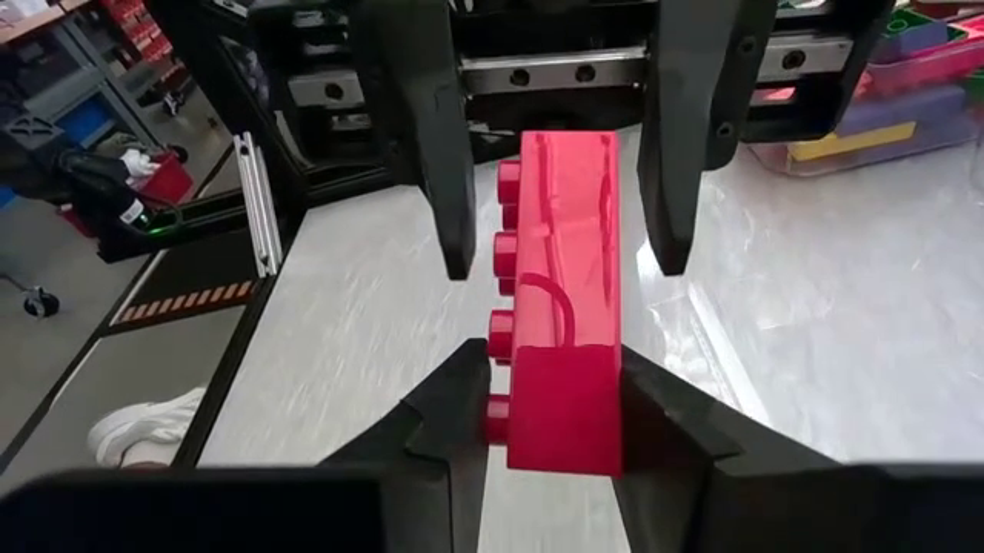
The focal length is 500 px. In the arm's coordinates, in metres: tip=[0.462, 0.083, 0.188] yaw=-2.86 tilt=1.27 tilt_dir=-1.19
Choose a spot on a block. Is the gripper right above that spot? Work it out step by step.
Block: at (561, 263)
Going straight down, the gripper lands at: (538, 361)
Offset right in the picture ~ 0.011 m
Offset up in the picture ~ 0.002 m
Picture right, in the arm's axes = (cos(yaw), sin(yaw)) = (cos(-2.86), sin(-2.86)) = (-0.961, -0.278)
Picture up, in the arm's axes = (-sin(yaw), cos(yaw)) = (0.278, -0.961)
Move = offset right * picture right + offset up * picture up = 0.011 * (-0.961, -0.278) + 0.002 * (0.278, -0.961) = (-0.010, -0.005) m
Target = tip + move = (0.462, 0.083) + (-0.010, -0.005) = (0.452, 0.078) m
Distance to move = sqrt((-0.010)**2 + (-0.005)**2) = 0.011 m
Lined up (within 0.02 m)? 0.011 < 0.02, so yes
